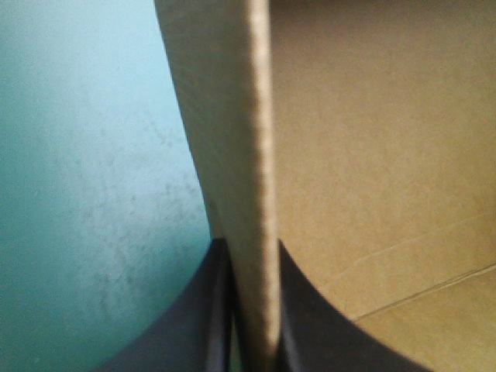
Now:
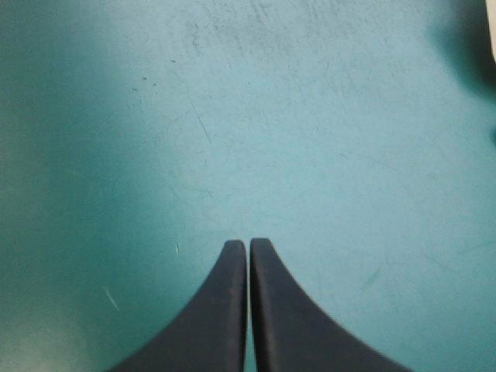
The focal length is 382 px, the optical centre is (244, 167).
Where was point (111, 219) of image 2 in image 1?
out of view
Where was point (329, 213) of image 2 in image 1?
out of view
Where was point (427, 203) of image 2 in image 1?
out of view
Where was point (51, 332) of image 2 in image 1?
out of view
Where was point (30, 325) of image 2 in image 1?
out of view
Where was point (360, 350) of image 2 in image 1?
on the gripper
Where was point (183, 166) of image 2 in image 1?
out of view
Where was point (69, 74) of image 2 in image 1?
out of view
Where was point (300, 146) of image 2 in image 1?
out of view
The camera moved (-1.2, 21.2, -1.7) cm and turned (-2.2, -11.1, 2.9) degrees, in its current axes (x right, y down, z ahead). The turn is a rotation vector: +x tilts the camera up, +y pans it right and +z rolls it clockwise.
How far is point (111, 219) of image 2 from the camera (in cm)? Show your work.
Match in image 1: out of view, so can't triangulate
Depth by eye ≈ 28.1 cm
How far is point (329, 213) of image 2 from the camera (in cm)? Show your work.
Match in image 1: out of view, so can't triangulate
Depth by eye ≈ 29.5 cm
